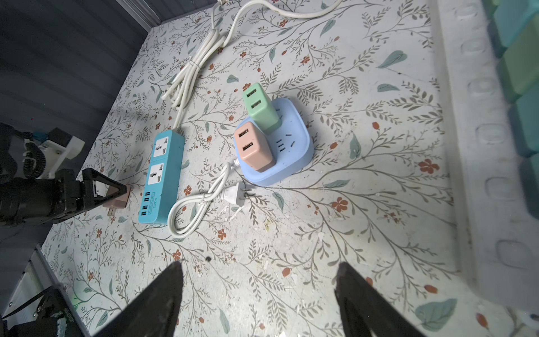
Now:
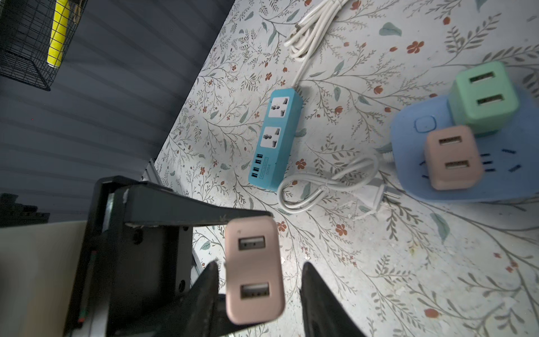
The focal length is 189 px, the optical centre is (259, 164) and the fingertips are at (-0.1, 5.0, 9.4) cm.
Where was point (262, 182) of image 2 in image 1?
[151, 216]
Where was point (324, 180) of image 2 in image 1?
[201, 196]
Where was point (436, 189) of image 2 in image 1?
[257, 170]
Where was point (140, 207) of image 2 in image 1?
out of view
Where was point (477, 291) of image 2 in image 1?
[305, 238]
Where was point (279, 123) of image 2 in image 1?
[161, 160]
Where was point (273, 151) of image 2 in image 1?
[158, 185]
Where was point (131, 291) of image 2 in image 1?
out of view
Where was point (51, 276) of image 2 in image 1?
out of view
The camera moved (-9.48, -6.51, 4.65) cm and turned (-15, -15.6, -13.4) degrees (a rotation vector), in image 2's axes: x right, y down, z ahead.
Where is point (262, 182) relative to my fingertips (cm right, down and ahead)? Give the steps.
Match in image 1: (151, 216)
Lens distortion: small
With the camera's turn undone = (151, 216) rotated by (15, 15.6, 13.4) degrees = (210, 145)
Shift in x = 210 − 262 = -52 px
Pixels from centre = 210 − 259 = -49 px
Depth = (focal length × move right − pixels from centre × move ahead) / shift = (189 × (-9.48) − (-49) × 4.65) / (-52) = (-1791.72 − (-227.85)) / (-52) = -1563.87 / (-52) = 30.1 cm
Right of the camera ≈ 0.4 cm
Down from the camera ≈ 2.7 cm
Offset = (right, down, depth) − fingertips = (0.4, 2.7, 30.1) − (-0.1, 5.0, 9.4) = (0.5, -2.3, 20.7) cm
Would closing now pinch that exact spot? no
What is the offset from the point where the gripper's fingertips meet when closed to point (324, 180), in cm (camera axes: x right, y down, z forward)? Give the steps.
Match in image 1: (201, 196)
Lens distortion: small
With the camera's turn undone = (201, 196) rotated by (15, 15.6, 13.4) degrees = (254, 138)
Shift in x = 254 − 324 = -70 px
Pixels from centre = 254 − 259 = -5 px
Depth = (focal length × move right − pixels from centre × move ahead) / shift = (189 × (-9.48) − (-5) × 4.65) / (-70) = (-1791.72 − (-23.25)) / (-70) = -1768.47 / (-70) = 25.3 cm
Right of the camera = (x − centre x) × depth / focal length = (324 − 259) × 25.3 / 189 = 8.7 cm
Down from the camera = (y − centre y) × depth / focal length = (180 − 164) × 25.3 / 189 = 2.1 cm
Offset = (right, down, depth) − fingertips = (8.7, 2.1, 25.3) − (-0.1, 5.0, 9.4) = (8.8, -2.9, 15.9) cm
Would closing now pinch that exact spot? no
